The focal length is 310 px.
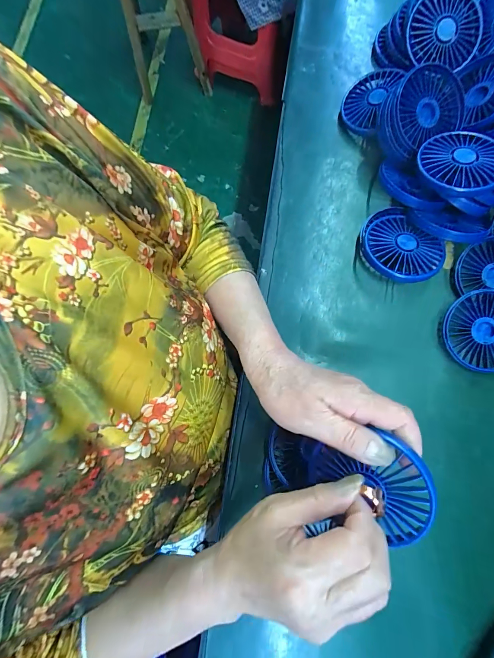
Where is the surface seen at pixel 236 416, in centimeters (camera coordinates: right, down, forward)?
(-0.9, 10.1, 34.3)

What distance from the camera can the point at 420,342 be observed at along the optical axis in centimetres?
33.3

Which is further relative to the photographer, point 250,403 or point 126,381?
point 250,403

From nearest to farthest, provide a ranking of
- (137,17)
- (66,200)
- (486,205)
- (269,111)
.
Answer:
1. (66,200)
2. (486,205)
3. (137,17)
4. (269,111)

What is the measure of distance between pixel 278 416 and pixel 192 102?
1428 mm

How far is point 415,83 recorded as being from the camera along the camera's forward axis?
321 millimetres

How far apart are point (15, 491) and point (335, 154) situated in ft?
1.47

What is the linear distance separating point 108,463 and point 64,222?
14.7 centimetres

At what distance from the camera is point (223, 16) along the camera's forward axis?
1081mm

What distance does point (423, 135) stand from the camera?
0.34 metres

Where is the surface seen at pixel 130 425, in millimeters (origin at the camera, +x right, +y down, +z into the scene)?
(-74, 64, 204)

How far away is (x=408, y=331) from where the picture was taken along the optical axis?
0.34 meters

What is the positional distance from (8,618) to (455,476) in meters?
0.36

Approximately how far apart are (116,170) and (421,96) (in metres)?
0.34

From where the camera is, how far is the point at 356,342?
1.097ft

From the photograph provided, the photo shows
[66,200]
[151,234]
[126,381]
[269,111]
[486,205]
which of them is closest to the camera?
[66,200]

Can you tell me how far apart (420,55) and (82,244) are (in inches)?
18.09

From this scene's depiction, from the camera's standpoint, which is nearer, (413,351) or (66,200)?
(66,200)

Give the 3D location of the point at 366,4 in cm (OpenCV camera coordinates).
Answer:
(17.6, -46.5, 44.6)

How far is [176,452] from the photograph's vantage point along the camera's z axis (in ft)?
0.80

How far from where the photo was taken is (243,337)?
25.0 centimetres

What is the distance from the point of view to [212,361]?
26.7 centimetres
